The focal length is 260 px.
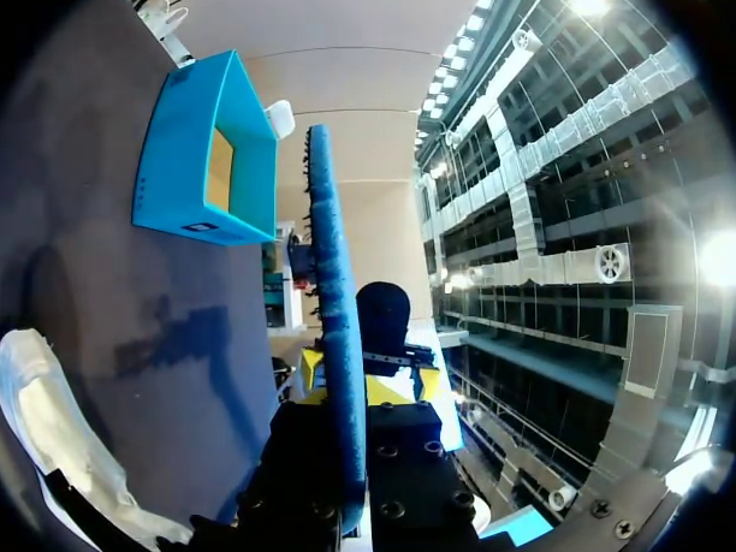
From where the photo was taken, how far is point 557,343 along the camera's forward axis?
171.40 inches

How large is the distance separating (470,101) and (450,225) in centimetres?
376.9

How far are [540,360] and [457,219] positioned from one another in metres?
4.37

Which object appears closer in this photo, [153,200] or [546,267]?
[153,200]

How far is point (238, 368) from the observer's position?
0.60m

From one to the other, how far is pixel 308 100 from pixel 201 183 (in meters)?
2.13

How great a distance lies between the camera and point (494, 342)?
5818 millimetres

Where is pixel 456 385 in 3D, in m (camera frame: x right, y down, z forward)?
(2.860, 3.495, 7.297)

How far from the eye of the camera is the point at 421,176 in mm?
8022

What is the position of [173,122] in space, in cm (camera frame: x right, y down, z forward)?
(-28.9, -23.5, 24.4)

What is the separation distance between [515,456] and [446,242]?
264.32 inches

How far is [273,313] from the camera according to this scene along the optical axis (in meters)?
1.70

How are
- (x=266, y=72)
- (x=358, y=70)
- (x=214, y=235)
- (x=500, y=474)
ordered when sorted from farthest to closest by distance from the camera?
(x=500, y=474) → (x=358, y=70) → (x=266, y=72) → (x=214, y=235)

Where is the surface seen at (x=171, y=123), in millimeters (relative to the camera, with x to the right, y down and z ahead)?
(-294, -234, 244)

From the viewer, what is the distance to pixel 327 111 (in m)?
2.00

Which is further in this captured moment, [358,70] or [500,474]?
[500,474]

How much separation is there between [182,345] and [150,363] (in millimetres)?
99

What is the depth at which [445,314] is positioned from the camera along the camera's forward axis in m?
8.01

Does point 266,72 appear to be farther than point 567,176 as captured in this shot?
No

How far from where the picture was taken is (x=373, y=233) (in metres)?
2.50

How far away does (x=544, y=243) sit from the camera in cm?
433.5

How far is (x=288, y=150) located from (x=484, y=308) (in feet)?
21.23

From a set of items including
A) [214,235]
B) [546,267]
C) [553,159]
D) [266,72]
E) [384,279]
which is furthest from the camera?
[546,267]
